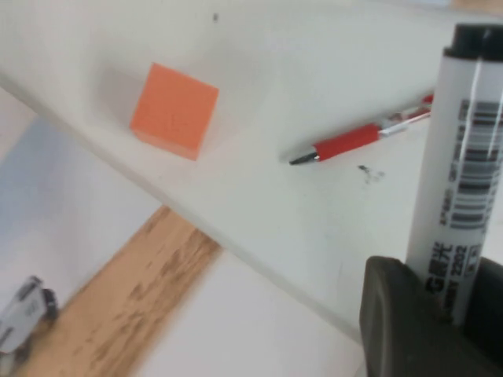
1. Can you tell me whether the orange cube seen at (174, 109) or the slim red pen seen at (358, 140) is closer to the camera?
the orange cube
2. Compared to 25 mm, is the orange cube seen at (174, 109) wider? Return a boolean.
true
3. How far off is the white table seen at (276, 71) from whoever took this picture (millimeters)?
279 mm
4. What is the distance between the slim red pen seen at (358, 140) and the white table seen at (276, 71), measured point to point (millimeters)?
64 mm
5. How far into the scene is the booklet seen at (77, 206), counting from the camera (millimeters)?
258 mm
